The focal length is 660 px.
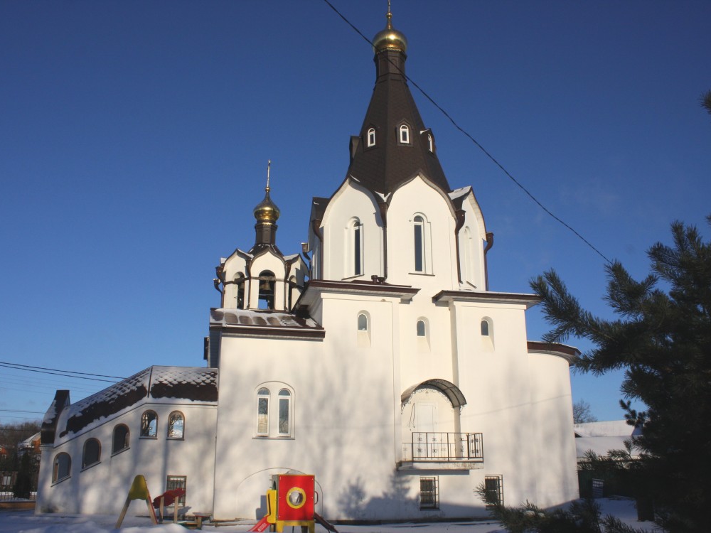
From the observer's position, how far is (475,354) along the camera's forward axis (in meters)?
18.2

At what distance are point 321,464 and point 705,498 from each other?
41.3ft

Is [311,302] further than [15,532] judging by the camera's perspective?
Yes

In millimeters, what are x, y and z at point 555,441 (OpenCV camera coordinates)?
(5501, 4821, 18371)

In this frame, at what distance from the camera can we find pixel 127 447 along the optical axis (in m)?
17.1

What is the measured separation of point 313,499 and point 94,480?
23.2ft

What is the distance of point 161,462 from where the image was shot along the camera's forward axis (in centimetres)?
1708

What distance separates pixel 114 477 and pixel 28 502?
447cm

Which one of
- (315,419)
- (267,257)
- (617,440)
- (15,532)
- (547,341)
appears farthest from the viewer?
(617,440)

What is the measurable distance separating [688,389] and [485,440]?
13.4m

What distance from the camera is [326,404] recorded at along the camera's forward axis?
16.8 meters

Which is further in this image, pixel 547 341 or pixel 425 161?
pixel 425 161

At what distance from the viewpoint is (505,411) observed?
1796 centimetres

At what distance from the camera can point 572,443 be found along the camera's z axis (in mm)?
18635

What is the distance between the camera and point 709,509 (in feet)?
15.1

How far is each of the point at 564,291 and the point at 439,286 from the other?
13.8m

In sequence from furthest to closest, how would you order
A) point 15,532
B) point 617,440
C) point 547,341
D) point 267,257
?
1. point 617,440
2. point 267,257
3. point 15,532
4. point 547,341

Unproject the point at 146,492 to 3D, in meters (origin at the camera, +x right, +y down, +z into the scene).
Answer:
(-4.07, 4.40, 12.80)

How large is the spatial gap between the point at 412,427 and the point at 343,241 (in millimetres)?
5834

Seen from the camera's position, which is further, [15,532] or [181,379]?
[181,379]

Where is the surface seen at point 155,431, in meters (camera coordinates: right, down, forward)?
(-5.30, 4.38, 17.41)

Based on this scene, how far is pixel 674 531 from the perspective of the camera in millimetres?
4587

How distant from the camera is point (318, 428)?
16.5m
